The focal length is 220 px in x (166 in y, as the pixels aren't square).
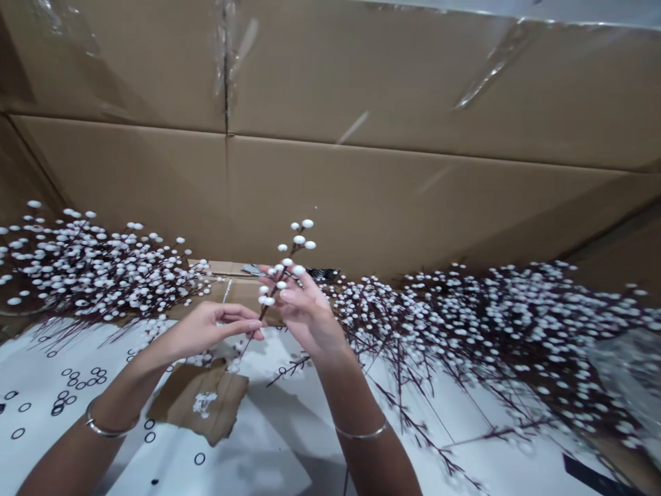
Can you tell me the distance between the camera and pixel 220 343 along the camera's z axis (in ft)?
1.273

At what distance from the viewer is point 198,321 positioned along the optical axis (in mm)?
206

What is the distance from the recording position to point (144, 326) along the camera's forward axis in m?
0.362

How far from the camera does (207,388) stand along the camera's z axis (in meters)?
0.307

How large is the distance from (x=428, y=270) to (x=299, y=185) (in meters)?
0.447

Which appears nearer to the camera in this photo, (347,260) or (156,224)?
(156,224)

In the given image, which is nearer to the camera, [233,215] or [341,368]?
[341,368]

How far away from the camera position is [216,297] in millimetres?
486

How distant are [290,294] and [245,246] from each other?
0.298 metres

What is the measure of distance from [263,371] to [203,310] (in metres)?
0.267

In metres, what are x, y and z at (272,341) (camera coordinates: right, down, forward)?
(-0.119, 0.257, 0.428)

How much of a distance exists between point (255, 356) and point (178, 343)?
0.262m

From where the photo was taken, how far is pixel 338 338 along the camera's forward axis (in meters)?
0.244

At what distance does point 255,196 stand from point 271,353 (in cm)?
41.5

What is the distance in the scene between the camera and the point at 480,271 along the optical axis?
0.695 m

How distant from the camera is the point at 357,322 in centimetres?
50.3

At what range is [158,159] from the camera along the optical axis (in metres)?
0.319

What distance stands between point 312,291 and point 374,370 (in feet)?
1.062

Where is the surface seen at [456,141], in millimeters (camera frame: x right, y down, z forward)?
(185, -219, 410)

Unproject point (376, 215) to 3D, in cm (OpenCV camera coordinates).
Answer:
(9.1, -9.1, 50.5)

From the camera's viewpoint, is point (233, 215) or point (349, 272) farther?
point (349, 272)
